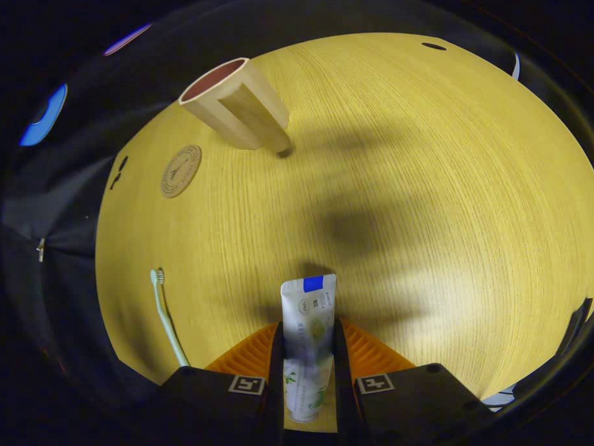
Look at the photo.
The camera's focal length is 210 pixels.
**Question:** I need to know if the spot at pixel (470, 293) is closer than 7.4 centimeters to the camera.
A) No
B) Yes
**Answer:** A

**Question:** Note to self: check how much farther the spot at pixel (209, 152) is from the camera than the spot at pixel (200, 225).
A) 6.0 centimeters
B) 3.4 centimeters
**Answer:** B

**Question:** distance the spot at pixel (153, 209) and the spot at pixel (209, 152)
A) 62.0 centimeters
B) 28.7 centimeters
C) 13.2 centimeters
**Answer:** C

**Question:** From the spot at pixel (443, 149), how far is the spot at pixel (470, 293)?
A) 6.4 centimeters
B) 13.2 centimeters
**Answer:** B

